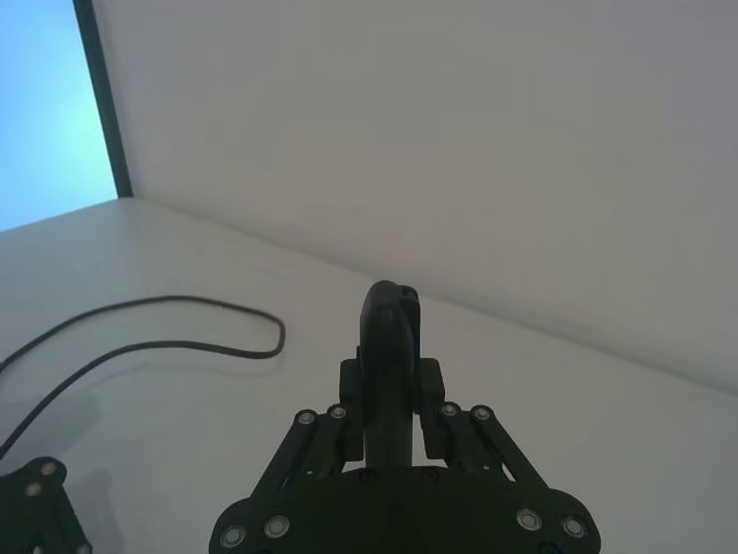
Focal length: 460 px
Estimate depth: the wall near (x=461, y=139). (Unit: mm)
The depth is 421 mm.
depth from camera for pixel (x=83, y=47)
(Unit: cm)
I'd estimate 63.1 cm.
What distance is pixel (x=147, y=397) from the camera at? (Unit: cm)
Somewhere near 35.2 cm.
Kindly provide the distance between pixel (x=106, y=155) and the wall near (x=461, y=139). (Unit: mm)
Just about 589 mm.
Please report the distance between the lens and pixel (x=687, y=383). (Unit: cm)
Somewhere near 38.7 cm.
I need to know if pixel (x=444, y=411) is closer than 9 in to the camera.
Yes.
